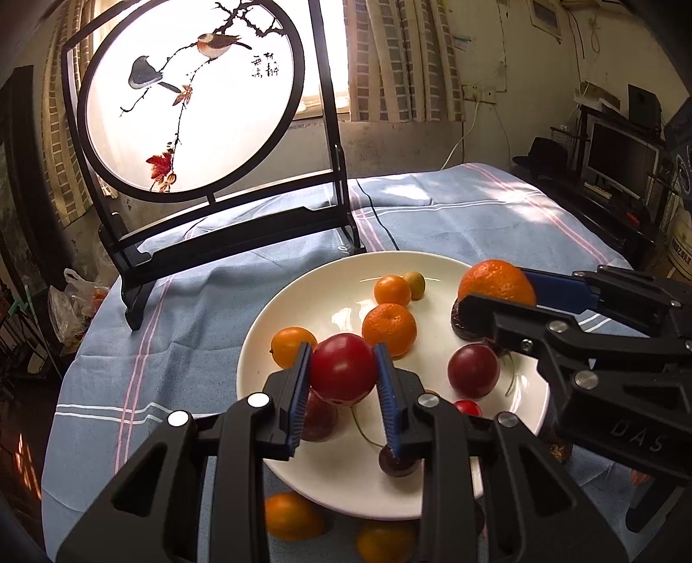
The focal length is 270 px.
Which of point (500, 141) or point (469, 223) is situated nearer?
point (469, 223)

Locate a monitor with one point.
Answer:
(619, 160)

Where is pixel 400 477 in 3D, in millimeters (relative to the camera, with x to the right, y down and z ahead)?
(39, 128, 139)

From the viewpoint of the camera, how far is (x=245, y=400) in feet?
0.249

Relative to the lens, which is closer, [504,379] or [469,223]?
[504,379]

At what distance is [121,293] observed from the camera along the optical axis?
282mm

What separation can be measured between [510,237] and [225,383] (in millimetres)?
423

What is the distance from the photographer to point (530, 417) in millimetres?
134

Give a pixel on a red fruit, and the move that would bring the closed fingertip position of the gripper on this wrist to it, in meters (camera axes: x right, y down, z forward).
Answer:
[342, 367], offset (0.000, -0.003, -0.031)

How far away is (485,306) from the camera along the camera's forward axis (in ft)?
0.319

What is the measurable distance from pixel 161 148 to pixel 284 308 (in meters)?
0.249

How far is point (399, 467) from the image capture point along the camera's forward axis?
5.18 inches

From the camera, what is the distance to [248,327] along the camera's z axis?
0.277 metres

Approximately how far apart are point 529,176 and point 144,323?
141.6cm

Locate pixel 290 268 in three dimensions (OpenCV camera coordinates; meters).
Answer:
(-0.070, -0.022, 0.353)

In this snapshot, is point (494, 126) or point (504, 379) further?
point (494, 126)

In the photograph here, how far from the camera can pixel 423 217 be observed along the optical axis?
0.416 meters

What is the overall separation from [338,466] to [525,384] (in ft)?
0.510

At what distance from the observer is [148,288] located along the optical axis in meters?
0.346
